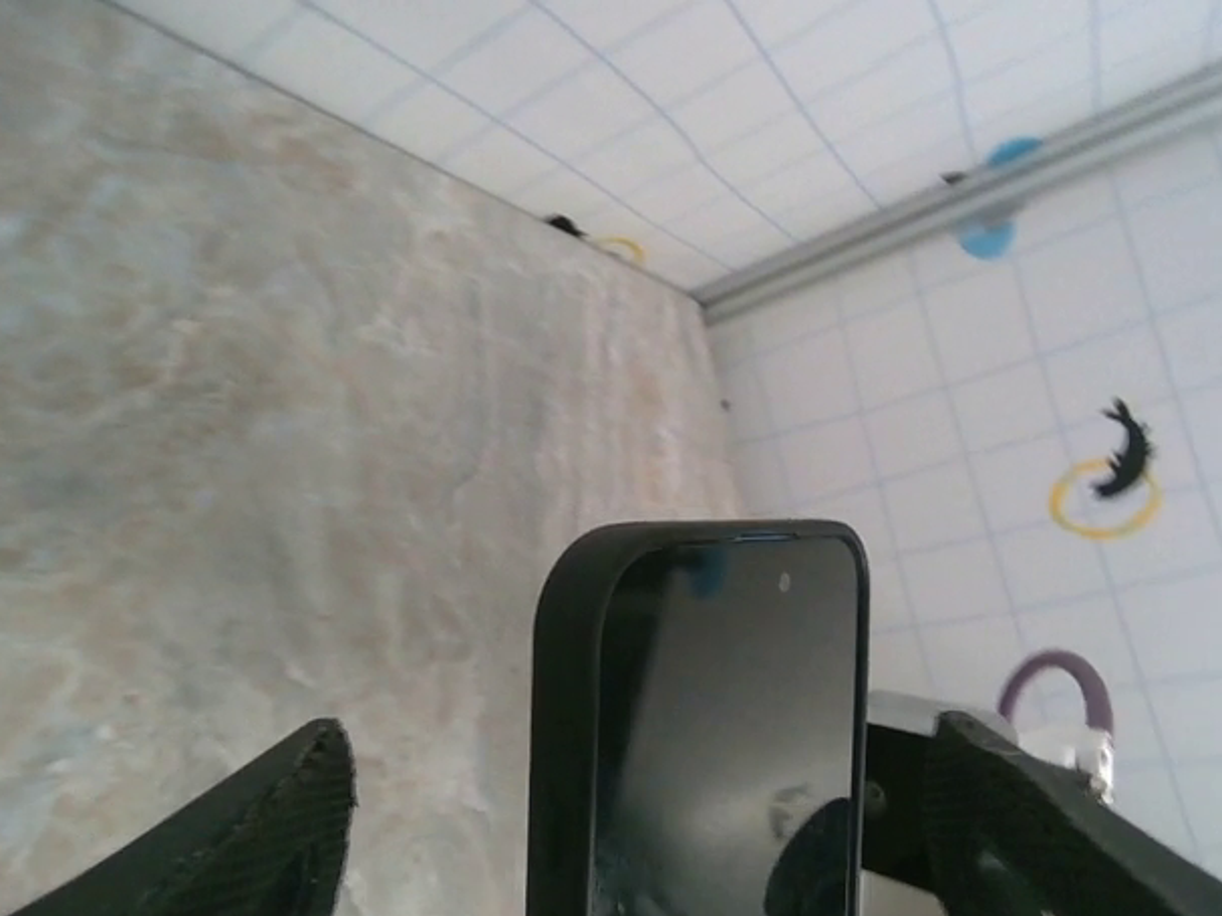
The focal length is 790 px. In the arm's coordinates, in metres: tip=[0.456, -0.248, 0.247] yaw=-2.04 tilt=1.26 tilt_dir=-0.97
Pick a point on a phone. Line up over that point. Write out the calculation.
Phone: pixel (717, 774)
Where the gripper would land: (639, 758)
Error right in the image ≈ 0.018 m
Error up in the image ≈ 0.000 m
Image right, in the arm's axes = (cos(yaw), sin(yaw)) = (cos(-2.04), sin(-2.04)) = (-0.452, -0.892)
Image up, in the arm's axes = (-sin(yaw), cos(yaw)) = (0.892, -0.452)
Move = error right × image right + error up × image up = 0.018 × (-0.452, -0.892) + 0.000 × (0.892, -0.452) = (-0.008, -0.016) m
New position = tip + move = (0.456, -0.248) + (-0.008, -0.016) = (0.448, -0.264) m
Distance to move = √((-0.008)² + (-0.016)²) = 0.018 m
Lined up before moving (within 0.02 m)? 0.018 < 0.02, so yes
